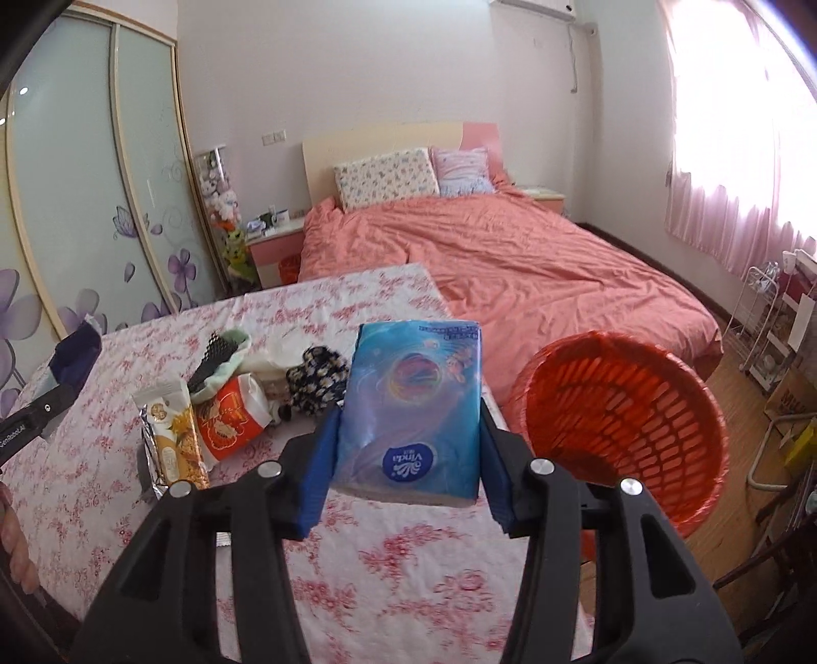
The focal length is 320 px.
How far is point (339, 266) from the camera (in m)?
1.236
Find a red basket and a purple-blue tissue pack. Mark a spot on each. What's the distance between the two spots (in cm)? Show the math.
Red basket: pixel (611, 406), depth ≈ 39.1 cm
Purple-blue tissue pack: pixel (409, 420), depth ≈ 10.6 cm
Offset across the image ≈ 31.8 cm
Depth offset = 39.1 - 10.6 = 28.5 cm
Straight-line distance = √(offset across the image² + depth offset²) = √(31.8² + 28.5²) = 42.7 cm
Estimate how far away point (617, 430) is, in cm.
39.4
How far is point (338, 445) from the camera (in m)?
0.105
